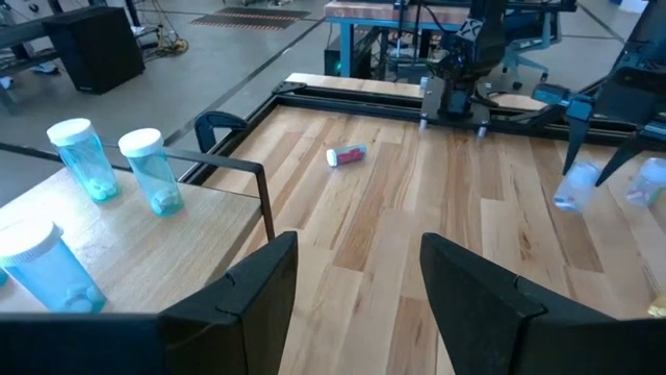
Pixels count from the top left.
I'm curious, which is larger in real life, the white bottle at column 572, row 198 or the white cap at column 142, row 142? the white bottle
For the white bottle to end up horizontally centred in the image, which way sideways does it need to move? left
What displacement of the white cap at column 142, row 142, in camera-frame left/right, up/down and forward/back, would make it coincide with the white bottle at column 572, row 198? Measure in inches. right: 17.2 inches, down: 1.7 inches, forward: 8.3 inches
